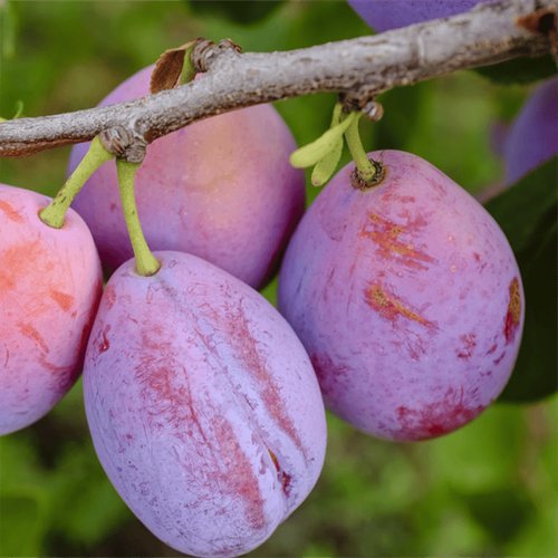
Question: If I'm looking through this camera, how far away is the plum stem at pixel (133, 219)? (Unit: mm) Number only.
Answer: 131

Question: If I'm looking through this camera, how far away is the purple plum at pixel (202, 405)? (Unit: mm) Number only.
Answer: 127

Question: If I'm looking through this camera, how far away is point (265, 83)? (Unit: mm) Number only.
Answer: 121

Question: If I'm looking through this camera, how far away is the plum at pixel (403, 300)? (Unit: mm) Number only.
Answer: 134

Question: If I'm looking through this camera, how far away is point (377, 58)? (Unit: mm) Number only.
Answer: 117

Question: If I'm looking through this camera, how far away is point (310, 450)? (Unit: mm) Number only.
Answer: 136

